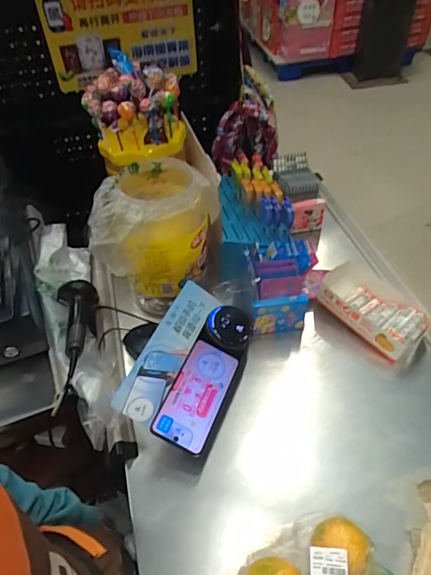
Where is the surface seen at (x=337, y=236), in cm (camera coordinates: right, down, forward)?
(25.6, -10.7, 92.4)

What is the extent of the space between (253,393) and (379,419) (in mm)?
181

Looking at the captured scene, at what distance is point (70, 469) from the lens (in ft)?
2.703

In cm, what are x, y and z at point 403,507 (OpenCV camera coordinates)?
(23.3, 27.3, 54.7)

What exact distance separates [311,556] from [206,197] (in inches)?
20.00

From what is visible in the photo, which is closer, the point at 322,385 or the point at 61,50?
the point at 322,385

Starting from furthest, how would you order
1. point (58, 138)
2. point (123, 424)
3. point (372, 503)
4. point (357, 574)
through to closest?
point (58, 138) → point (123, 424) → point (372, 503) → point (357, 574)

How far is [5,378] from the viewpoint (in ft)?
2.419

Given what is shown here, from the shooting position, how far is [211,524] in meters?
0.544

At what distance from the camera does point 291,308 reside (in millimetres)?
711

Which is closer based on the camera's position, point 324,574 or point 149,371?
point 324,574

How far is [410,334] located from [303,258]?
20.7 centimetres

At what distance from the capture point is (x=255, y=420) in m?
0.634

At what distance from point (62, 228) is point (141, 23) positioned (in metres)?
0.504

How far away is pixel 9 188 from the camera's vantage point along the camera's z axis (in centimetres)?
88.3

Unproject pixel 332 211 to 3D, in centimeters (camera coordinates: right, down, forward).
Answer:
(25.2, -16.3, 95.4)

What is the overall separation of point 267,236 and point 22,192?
0.507 metres

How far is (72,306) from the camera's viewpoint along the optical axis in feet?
2.465

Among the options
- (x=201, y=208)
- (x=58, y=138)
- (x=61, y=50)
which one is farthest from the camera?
(x=58, y=138)

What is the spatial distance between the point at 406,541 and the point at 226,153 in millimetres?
801

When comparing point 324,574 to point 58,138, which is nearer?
point 324,574

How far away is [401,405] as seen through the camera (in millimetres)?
638

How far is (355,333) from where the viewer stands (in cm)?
72.2
